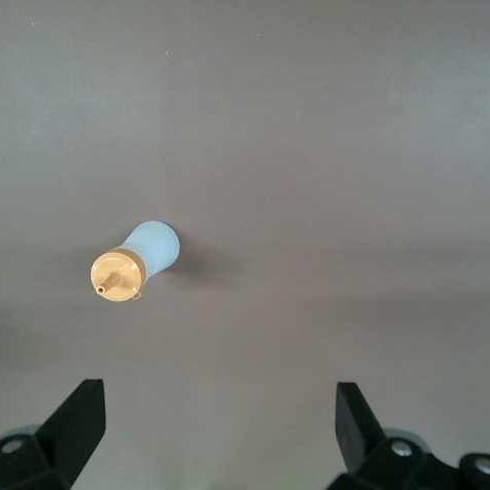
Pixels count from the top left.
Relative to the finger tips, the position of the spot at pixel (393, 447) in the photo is lower.
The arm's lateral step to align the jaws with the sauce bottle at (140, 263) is 101mm to the left.
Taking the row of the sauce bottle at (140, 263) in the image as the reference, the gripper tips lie below it.
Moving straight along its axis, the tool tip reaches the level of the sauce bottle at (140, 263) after 253mm.
